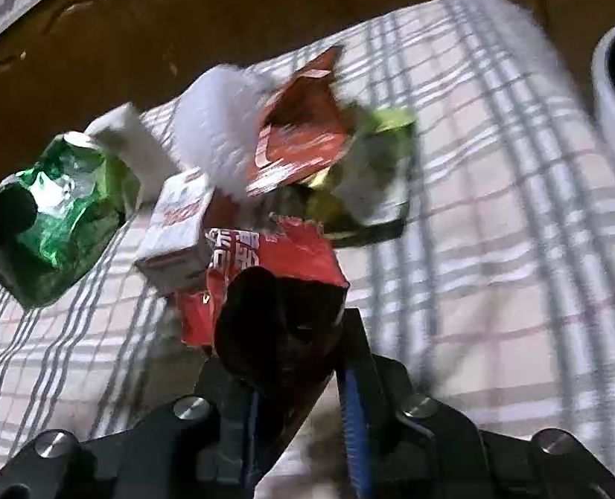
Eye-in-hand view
The point at (228,158) is at a depth of 23.6 cm.
The depth of the point at (118,372) is 23.3 cm.
The real-world distance between the point at (118,372) and the point at (302,352) is approximately 17.4 cm.
Between the point at (541,327) and the point at (302,352), the nearer to the camera turns out to be the point at (302,352).
